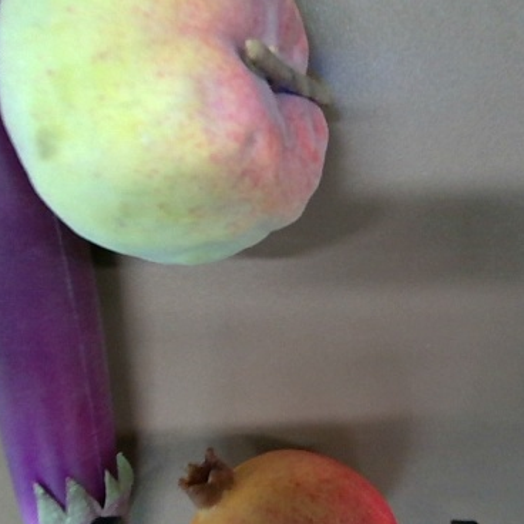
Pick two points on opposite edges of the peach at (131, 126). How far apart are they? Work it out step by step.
Real span ~ 7.6 cm
Endpoints: (6, 126), (326, 126)
Span in the image = 326 - 6 = 320 px
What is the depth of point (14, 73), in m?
0.11
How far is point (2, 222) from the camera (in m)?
0.15
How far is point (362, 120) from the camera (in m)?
0.17
